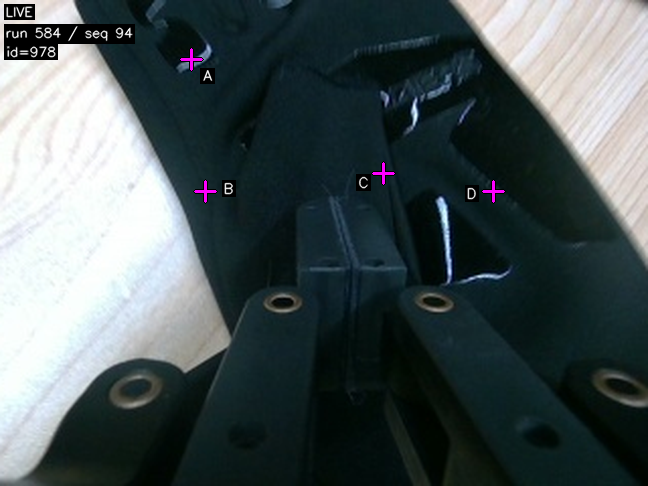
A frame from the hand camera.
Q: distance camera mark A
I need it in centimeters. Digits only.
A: 11.5
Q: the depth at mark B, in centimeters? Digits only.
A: 10.6
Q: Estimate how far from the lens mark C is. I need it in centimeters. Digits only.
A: 11.8
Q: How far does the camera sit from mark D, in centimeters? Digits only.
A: 12.2
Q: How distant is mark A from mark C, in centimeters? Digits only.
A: 5.9
